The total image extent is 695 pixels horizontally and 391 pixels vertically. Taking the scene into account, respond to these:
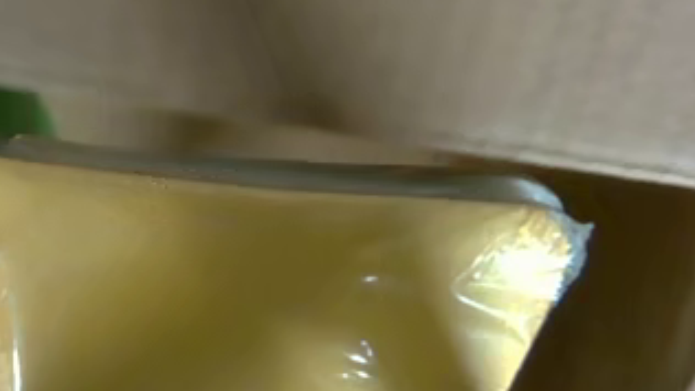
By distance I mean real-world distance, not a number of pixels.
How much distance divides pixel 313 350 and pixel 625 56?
1.64 inches

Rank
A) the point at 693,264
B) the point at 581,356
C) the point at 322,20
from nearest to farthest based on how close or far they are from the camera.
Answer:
the point at 322,20
the point at 693,264
the point at 581,356

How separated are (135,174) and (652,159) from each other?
0.164 feet

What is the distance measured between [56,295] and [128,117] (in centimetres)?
8.8

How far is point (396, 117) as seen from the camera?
6.8 cm

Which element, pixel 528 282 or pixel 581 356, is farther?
pixel 581 356

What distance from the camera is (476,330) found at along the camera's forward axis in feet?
0.263

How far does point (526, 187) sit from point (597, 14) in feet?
0.062

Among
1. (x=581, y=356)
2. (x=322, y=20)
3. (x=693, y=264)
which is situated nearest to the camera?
(x=322, y=20)

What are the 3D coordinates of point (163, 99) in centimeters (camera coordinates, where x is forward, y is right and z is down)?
(6.3, -1.7, -0.9)

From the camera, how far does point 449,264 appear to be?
0.253 feet

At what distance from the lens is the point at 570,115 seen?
0.231 ft

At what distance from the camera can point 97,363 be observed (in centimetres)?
7.3

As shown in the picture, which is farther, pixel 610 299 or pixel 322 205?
pixel 610 299

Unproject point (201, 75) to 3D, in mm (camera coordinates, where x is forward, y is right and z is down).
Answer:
(63, -13, -11)

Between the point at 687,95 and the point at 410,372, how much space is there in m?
0.038

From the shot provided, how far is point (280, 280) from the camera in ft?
0.244

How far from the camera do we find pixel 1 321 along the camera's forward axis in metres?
0.070

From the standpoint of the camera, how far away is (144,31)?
62 mm

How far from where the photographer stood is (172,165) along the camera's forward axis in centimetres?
7.2

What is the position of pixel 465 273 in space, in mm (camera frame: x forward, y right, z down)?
(78, 12, 8)

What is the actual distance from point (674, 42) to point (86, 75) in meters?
0.053
